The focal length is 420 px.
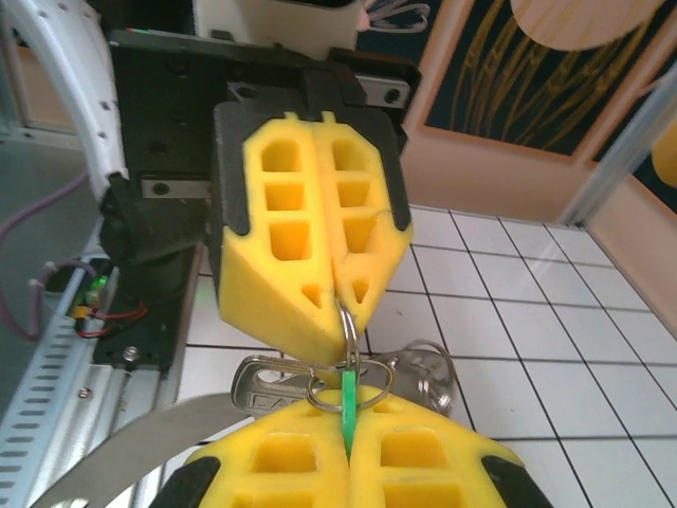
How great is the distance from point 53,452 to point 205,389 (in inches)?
4.86

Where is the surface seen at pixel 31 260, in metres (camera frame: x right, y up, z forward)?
(-0.334, -0.003, 0.450)

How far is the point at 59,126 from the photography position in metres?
0.62

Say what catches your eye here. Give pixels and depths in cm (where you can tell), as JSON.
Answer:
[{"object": "small green key", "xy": [348, 397], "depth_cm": 8.0}, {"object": "silver key", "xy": [259, 383]}]

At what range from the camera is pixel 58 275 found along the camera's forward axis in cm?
44.2

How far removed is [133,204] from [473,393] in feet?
1.30

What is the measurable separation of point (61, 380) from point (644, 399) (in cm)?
65.7

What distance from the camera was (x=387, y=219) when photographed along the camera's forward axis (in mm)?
112

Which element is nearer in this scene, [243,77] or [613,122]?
[243,77]

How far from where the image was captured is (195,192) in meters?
0.16

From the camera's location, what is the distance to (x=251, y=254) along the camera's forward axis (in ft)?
0.32

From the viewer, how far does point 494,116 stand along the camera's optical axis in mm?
708

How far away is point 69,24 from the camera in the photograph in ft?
1.16

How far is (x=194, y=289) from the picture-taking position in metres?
0.47

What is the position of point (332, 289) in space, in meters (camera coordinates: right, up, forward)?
(-0.001, -0.007, 0.100)

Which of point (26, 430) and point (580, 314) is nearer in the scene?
point (26, 430)

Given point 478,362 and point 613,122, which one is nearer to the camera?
point 478,362

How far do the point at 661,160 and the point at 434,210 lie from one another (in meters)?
0.41
